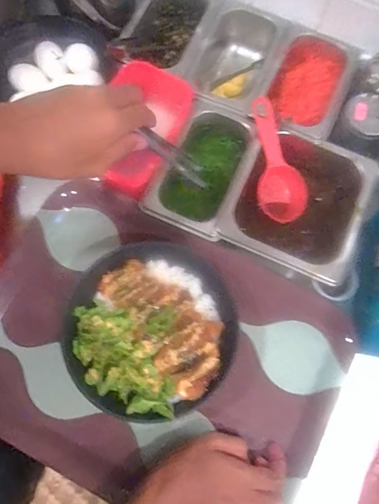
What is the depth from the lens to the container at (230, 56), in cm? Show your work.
Edge pixels: (259, 13), (214, 102)
Physical size across the view: about 14.6 cm
Size in pixels = sqrt((259 - 214)^2 + (102 - 13)^2) = 100 px
Focal length: about 390 px
Distance = focal length * physical size / size in pixels = 390 * 14.6 / 100 = 56.9 cm
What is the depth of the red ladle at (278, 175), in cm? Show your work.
Edge pixels: (253, 101), (302, 215)
Physical size across the view: about 16.0 cm
Size in pixels = sqrt((302 - 253)^2 + (215 - 101)^2) = 124 px
Distance = focal length * physical size / size in pixels = 390 * 16.0 / 124 = 50.3 cm
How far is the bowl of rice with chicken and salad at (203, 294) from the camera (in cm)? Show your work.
Edge pixels: (149, 241), (149, 423)
Physical size across the view: about 20.9 cm
Size in pixels = 423 - 241 = 182 px
Distance = focal length * physical size / size in pixels = 390 * 20.9 / 182 = 44.8 cm
